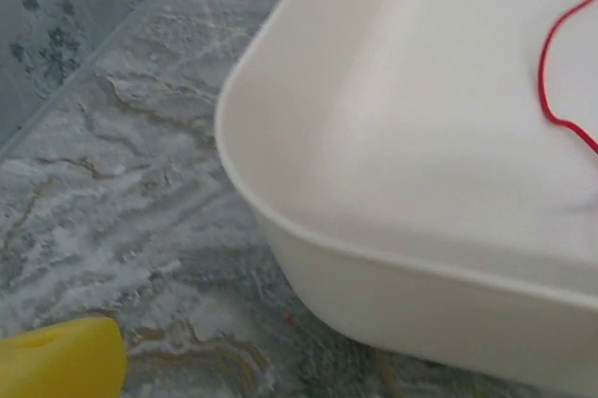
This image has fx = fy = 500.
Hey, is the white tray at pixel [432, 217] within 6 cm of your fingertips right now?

Nope

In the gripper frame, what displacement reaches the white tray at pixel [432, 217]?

2.6 cm to the right, 3.4 cm down, 10.1 cm forward

